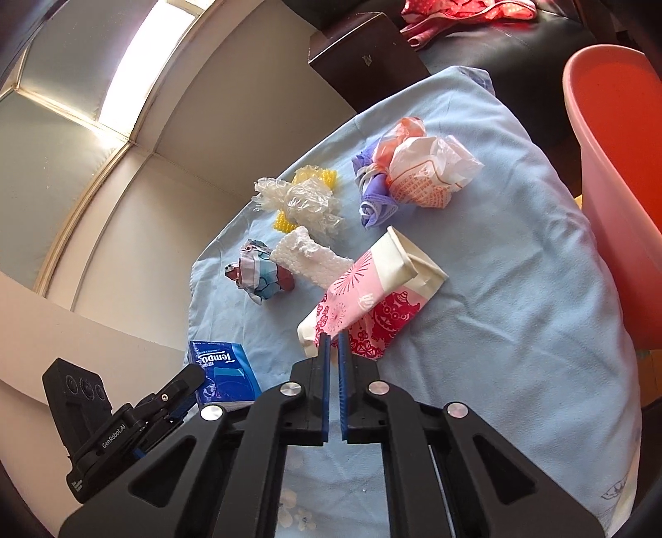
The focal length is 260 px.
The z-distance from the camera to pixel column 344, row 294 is 0.14 m.
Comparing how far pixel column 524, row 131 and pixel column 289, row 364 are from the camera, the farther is pixel column 289, row 364.
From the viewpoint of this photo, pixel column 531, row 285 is 0.10 m away.
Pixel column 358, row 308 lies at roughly 0.13 m from the camera.
